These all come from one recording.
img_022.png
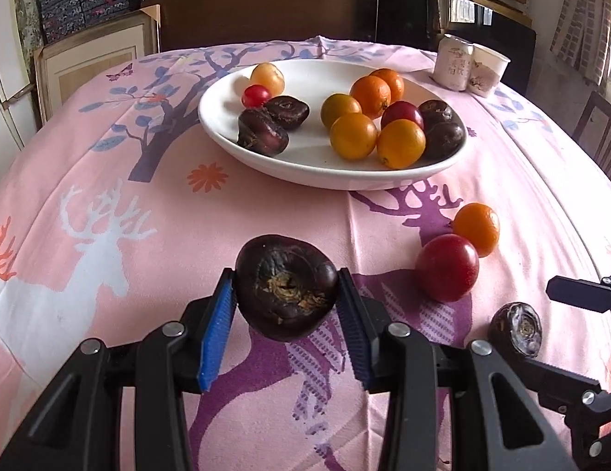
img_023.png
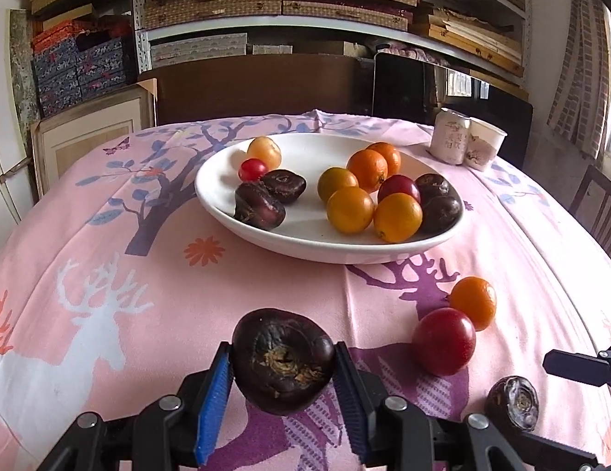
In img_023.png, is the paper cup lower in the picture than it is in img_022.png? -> yes
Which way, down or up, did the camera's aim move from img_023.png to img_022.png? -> down
